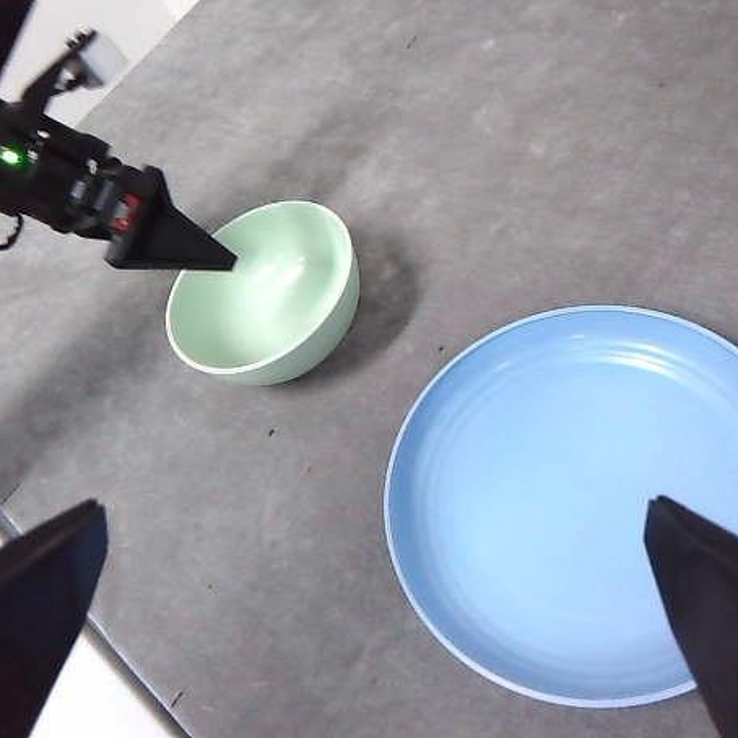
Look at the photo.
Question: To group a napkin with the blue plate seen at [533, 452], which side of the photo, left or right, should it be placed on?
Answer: right

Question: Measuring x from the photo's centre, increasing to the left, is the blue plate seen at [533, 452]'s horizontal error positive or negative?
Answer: negative

